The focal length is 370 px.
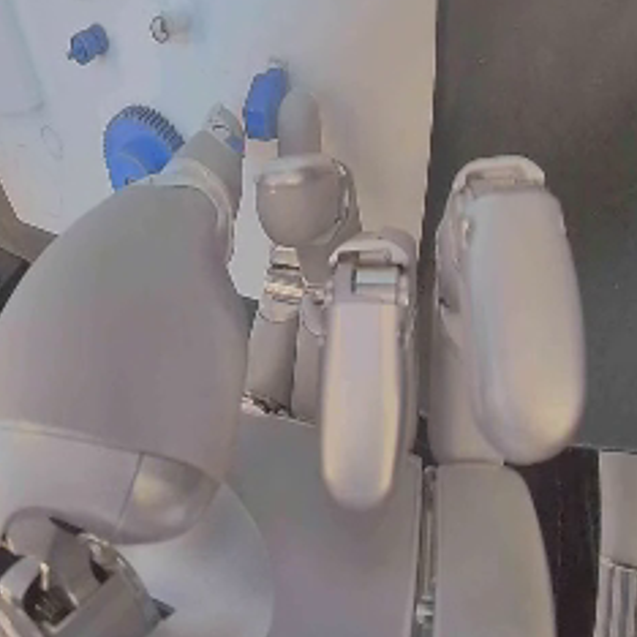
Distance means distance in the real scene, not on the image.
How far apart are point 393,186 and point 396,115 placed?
0.087ft

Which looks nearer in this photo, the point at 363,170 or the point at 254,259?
the point at 363,170

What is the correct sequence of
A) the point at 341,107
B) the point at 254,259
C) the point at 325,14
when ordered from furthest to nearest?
the point at 254,259 > the point at 341,107 > the point at 325,14

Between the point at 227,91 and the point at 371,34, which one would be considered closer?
the point at 371,34

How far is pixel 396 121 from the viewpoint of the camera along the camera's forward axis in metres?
0.134

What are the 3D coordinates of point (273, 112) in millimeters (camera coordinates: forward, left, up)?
(120, 15, 58)

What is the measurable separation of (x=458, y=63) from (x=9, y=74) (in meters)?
0.257

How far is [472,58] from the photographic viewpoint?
0.114 metres

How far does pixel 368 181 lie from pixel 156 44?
109 millimetres

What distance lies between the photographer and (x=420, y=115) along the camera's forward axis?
0.425 feet

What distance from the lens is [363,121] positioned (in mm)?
137

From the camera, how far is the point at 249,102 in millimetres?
119

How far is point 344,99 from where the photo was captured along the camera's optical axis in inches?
5.25

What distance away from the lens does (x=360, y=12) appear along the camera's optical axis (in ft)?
0.359

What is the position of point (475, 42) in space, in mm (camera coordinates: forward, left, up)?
(110, -59, 72)

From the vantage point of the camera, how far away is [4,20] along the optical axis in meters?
0.130

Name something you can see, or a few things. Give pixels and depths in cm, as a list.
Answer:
- small blue peg [265,102]: 11.9 cm

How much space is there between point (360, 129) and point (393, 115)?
0.014 metres
